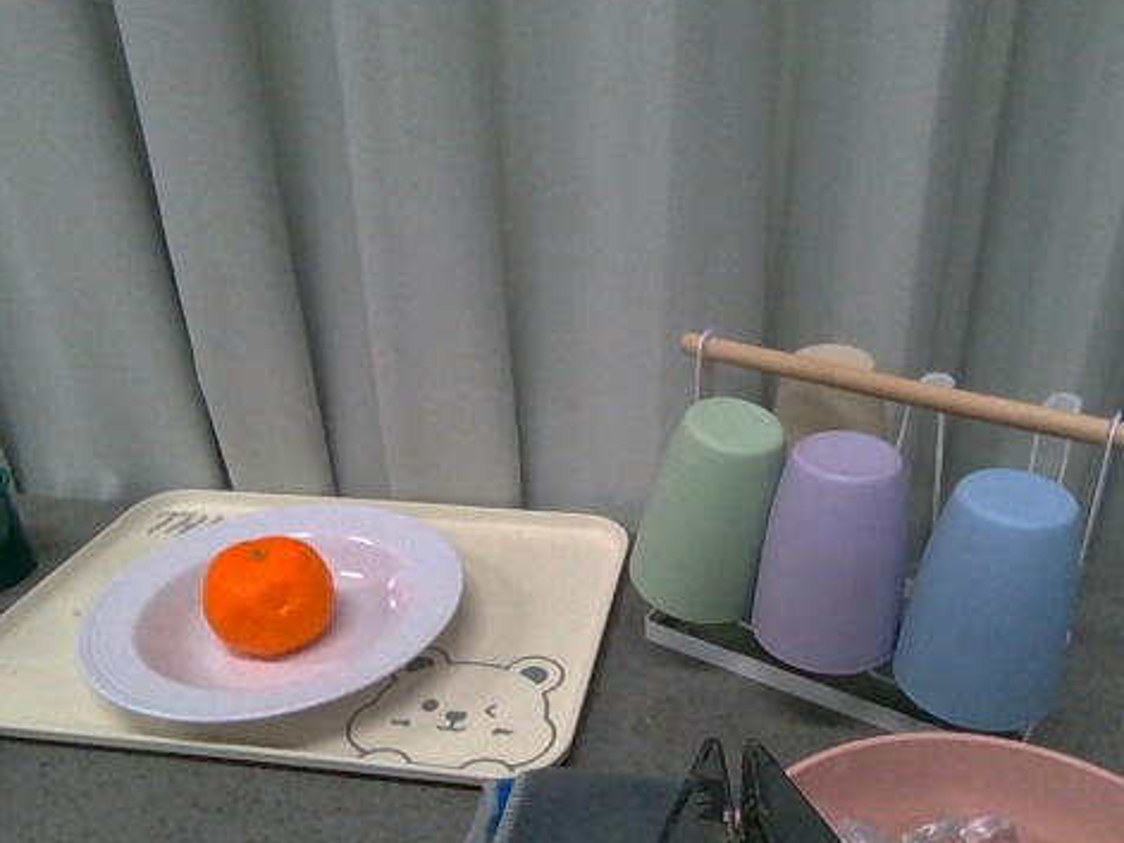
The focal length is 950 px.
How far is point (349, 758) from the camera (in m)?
0.491
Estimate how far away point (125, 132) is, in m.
0.604
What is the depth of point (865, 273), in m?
0.604
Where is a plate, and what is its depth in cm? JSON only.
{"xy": [153, 657], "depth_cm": 54.7}
